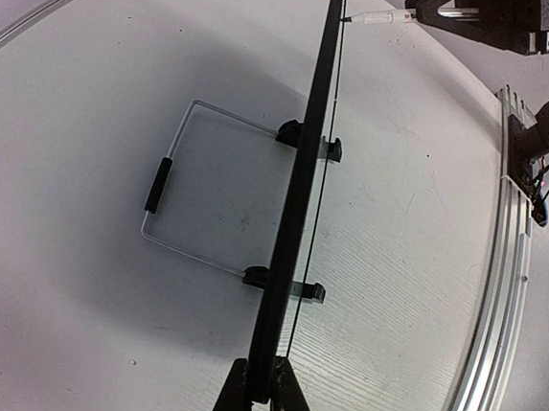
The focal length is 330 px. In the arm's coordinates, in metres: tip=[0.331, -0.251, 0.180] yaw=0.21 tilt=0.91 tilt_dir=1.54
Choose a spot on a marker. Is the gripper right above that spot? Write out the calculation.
Marker: pixel (467, 14)
Spot straight below the gripper: (203, 350)
Error right in the picture ≈ 0.140 m
Error up in the picture ≈ 0.207 m
Picture right, in the arm's axes = (cos(yaw), sin(yaw)) = (cos(0.21), sin(0.21)) = (0.978, 0.208)
Picture up, in the arm's axes = (-sin(yaw), cos(yaw)) = (-0.208, 0.978)
Move = error right × picture right + error up × picture up = 0.140 × (0.978, 0.208) + 0.207 × (-0.208, 0.978) = (0.094, 0.232) m
Goal = tip + move = (0.331, -0.251) + (0.094, 0.232) = (0.425, -0.019) m
Length of the move = √(0.094² + 0.232²) = 0.250 m
Lined up (within 0.02 m)? 0.250 ≥ 0.02, so no
